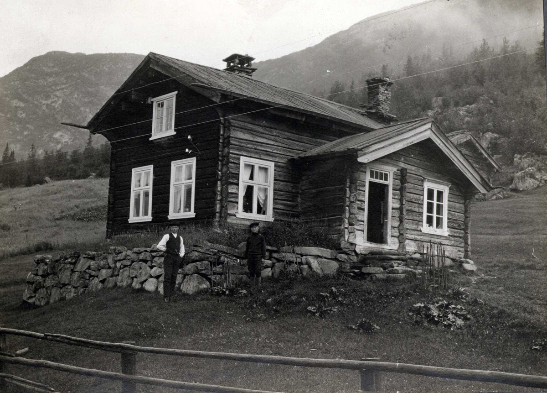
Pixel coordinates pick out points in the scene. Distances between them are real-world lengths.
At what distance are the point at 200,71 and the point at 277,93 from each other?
8.31ft

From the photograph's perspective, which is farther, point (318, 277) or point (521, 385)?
point (318, 277)

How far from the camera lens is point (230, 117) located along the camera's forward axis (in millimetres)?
15602

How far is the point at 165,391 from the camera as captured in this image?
8.26m

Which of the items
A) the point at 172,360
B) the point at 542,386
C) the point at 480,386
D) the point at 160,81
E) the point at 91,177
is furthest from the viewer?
the point at 91,177

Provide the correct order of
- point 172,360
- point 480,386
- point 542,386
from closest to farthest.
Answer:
point 542,386 < point 480,386 < point 172,360

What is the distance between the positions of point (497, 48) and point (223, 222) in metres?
7.68

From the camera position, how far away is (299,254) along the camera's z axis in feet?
47.2

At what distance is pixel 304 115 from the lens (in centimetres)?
1684

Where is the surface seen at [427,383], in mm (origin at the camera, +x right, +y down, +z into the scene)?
(2009, 2435, 7746)

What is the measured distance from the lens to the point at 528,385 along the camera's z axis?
575 centimetres

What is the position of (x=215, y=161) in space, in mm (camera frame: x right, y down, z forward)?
(-1530, -924, 15617)

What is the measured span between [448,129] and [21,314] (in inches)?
464

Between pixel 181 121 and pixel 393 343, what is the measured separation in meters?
9.45

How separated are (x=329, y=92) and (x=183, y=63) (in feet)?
50.9

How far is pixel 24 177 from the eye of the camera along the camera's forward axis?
46.6 feet

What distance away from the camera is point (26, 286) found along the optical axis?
1384 centimetres

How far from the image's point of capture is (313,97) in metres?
21.1

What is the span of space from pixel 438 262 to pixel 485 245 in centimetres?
278

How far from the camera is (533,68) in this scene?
9648 millimetres

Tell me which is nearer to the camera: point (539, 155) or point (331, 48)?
point (539, 155)

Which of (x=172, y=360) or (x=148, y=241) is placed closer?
(x=172, y=360)

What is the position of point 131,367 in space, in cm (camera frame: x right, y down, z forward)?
(-191, 230, 797)
